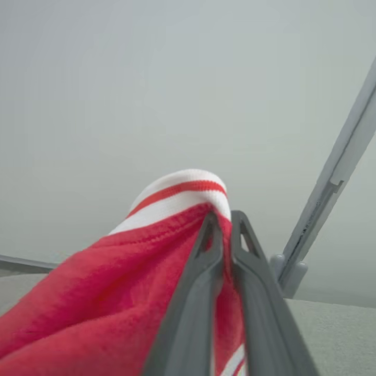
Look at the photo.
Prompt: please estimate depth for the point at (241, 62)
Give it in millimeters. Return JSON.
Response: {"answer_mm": 479}

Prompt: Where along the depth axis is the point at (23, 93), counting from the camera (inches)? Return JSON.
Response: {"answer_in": 20.5}

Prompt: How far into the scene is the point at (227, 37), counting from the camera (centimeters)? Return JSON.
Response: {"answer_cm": 46.1}

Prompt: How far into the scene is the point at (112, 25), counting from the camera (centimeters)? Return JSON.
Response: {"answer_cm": 46.4}

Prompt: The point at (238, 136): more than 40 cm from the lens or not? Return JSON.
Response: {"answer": true}

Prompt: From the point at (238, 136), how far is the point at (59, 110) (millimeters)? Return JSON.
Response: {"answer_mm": 352}

